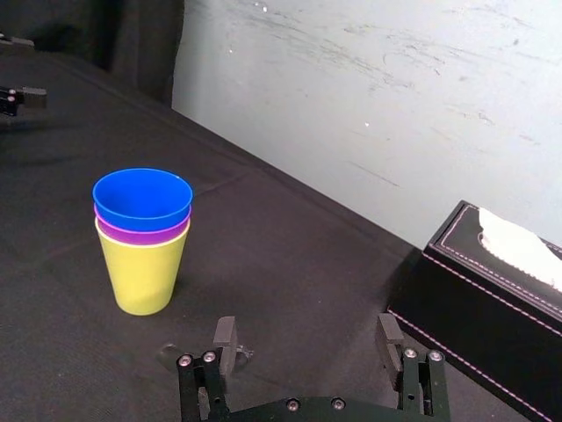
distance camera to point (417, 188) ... 68.0 centimetres
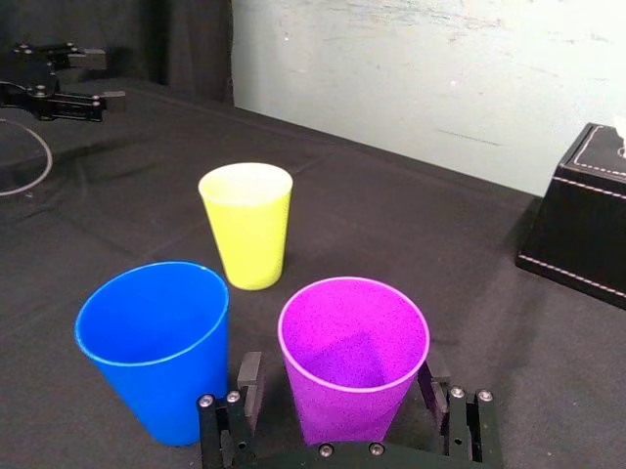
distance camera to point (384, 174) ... 46.8 centimetres
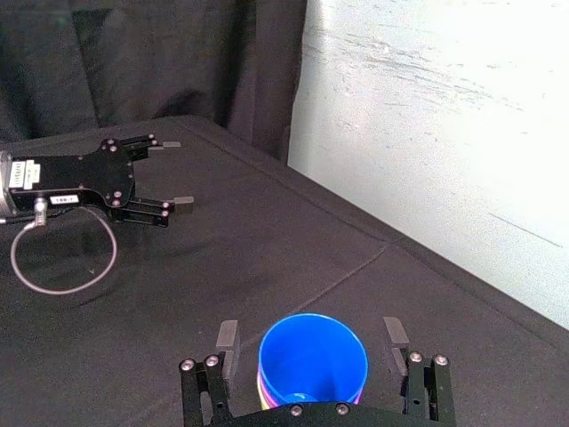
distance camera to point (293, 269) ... 41.7 centimetres
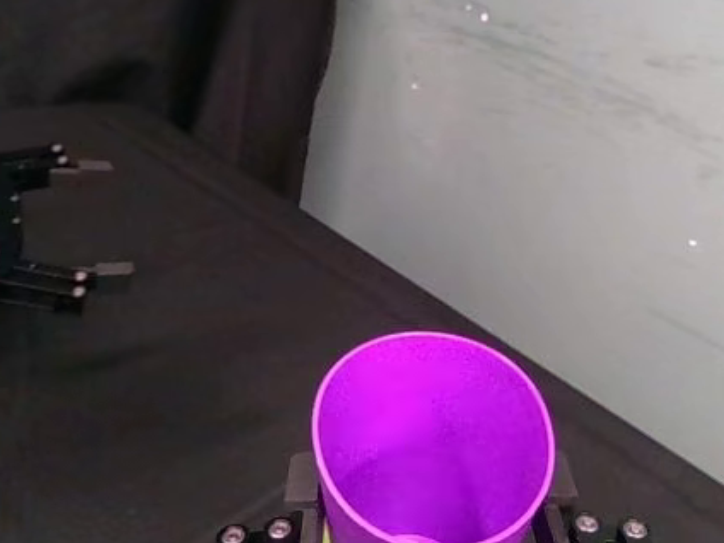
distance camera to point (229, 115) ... 92.4 centimetres
